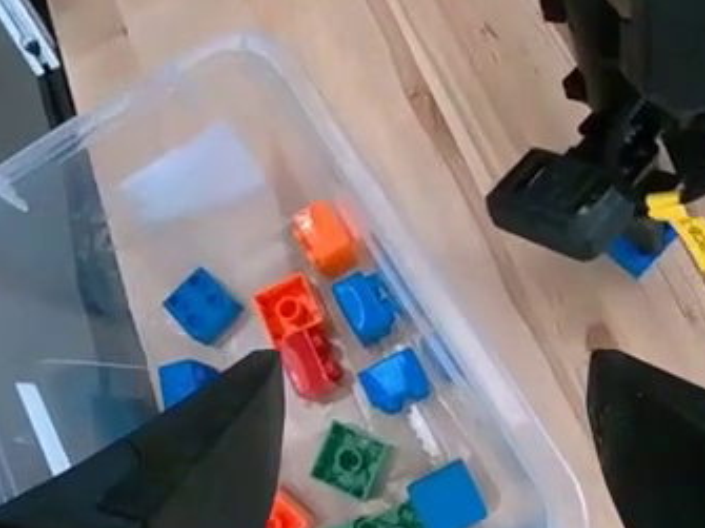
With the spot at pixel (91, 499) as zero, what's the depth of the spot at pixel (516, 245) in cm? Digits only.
33.0
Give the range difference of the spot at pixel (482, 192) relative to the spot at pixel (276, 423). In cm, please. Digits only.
30.5
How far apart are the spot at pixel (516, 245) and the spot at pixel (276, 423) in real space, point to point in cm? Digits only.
31.2
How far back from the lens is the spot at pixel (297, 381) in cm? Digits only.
36.5
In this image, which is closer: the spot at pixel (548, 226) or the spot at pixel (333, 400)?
spot at pixel (548, 226)
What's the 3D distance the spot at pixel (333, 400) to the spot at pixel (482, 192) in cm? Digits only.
15.0
